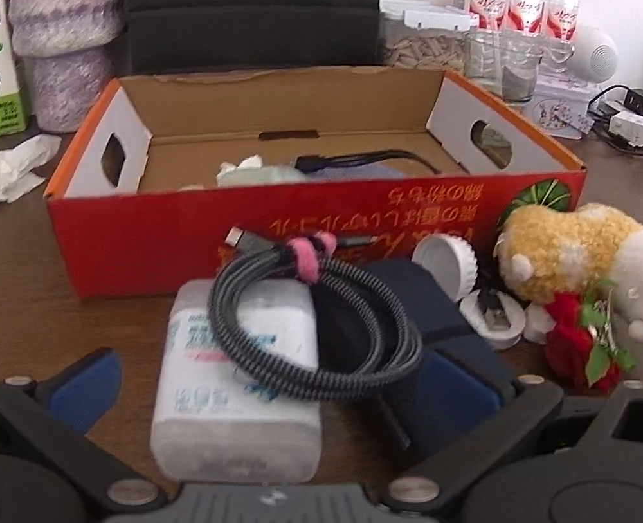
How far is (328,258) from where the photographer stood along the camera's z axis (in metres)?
0.232

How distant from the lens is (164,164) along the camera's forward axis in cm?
40.3

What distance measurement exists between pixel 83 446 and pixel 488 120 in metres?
0.401

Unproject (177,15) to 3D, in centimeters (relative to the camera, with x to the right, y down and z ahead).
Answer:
(-13.9, -24.4, 41.5)

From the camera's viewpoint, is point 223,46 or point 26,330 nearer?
point 26,330

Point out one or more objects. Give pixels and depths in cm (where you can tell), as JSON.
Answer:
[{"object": "plush toy", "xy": [602, 273], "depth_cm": 23.8}, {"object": "white bottle cap", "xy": [447, 263], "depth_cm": 26.1}, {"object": "open red cardboard box", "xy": [312, 215], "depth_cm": 25.3}, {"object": "coiled braided cable", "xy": [312, 324]}, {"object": "dark blue pouch", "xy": [422, 311], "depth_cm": 22.8}, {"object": "white tissue pack", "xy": [235, 401], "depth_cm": 16.7}]

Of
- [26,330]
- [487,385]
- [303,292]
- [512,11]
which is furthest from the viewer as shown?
[512,11]

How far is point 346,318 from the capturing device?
225 mm

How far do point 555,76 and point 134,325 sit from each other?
1.839ft

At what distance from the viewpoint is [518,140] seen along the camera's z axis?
34.9 centimetres

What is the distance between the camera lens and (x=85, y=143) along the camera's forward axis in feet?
0.925

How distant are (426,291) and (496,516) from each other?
0.192 metres

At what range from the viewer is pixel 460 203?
0.272 metres

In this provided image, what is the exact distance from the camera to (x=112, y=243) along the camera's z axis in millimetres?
236

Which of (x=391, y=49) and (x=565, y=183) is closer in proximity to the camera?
(x=565, y=183)

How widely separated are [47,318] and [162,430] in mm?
137

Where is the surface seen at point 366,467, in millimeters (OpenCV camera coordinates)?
(20, 88, 192)

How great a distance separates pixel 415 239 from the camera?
0.281 meters
